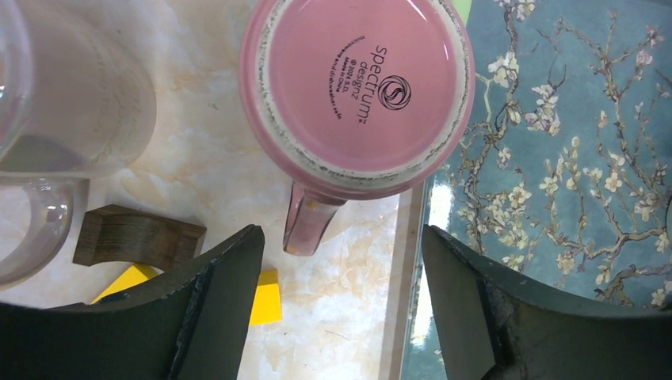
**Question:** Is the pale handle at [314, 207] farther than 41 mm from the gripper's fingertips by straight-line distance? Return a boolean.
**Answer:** False

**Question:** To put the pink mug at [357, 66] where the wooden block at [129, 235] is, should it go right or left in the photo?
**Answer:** left

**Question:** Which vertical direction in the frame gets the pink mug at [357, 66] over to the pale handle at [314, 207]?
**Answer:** down

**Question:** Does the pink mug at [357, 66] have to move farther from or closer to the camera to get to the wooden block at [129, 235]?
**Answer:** farther

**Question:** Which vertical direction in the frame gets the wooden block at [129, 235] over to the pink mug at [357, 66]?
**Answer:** up

